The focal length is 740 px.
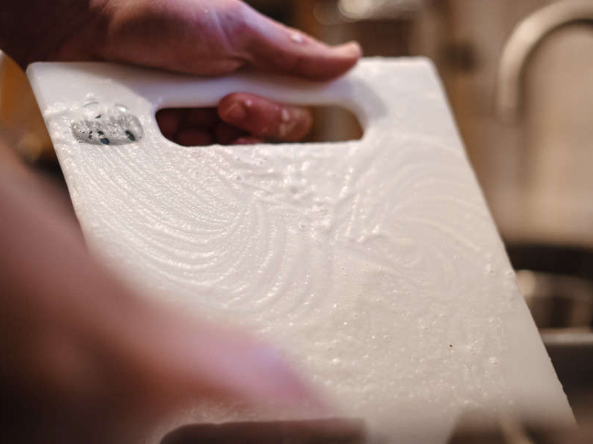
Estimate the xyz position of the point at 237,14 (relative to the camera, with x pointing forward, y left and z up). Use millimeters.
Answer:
(469, 38, 133)

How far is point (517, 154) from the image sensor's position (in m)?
1.35

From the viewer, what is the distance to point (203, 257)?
1.24 feet

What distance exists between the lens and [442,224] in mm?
420

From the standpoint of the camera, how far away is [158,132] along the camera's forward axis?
420 mm

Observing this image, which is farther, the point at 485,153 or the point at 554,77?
the point at 485,153

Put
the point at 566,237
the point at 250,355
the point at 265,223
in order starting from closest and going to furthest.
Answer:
the point at 250,355 < the point at 265,223 < the point at 566,237

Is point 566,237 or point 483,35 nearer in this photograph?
point 566,237

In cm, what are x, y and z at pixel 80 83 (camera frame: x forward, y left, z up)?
(42, 12, 8)

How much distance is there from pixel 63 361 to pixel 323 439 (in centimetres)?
12

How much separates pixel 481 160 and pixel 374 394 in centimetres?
119

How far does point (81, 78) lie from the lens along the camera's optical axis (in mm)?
426

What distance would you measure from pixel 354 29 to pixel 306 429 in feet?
4.45

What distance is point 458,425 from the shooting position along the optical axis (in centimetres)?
32

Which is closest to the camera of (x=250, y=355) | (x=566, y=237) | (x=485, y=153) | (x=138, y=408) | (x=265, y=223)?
(x=138, y=408)

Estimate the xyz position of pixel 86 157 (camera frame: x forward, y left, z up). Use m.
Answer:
(0.39, 0.11, 0.03)

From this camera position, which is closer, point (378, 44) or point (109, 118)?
point (109, 118)

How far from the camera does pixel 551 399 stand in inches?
14.1

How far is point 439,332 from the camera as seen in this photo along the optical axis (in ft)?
1.22

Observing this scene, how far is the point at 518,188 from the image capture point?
135 cm

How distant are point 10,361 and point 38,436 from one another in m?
0.03

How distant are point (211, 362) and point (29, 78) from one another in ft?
0.71

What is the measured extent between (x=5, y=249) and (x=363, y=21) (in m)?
1.40
